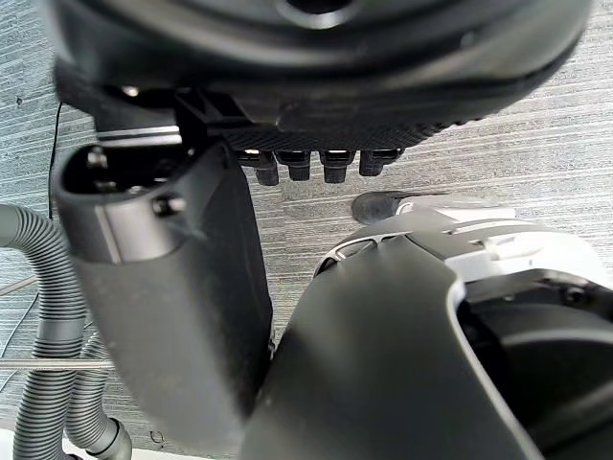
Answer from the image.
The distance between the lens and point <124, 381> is 2.2 in.
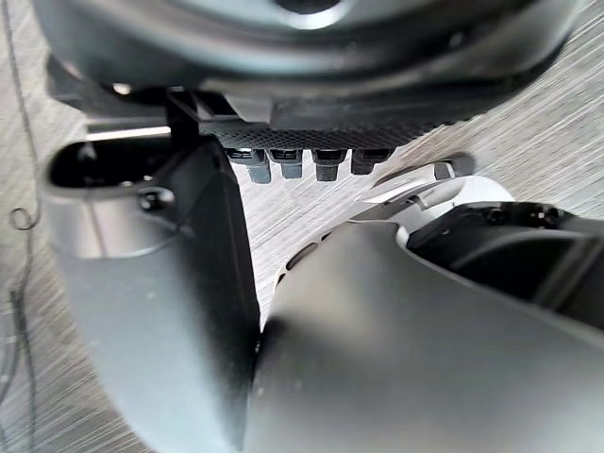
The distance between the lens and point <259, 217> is 28.4 in.
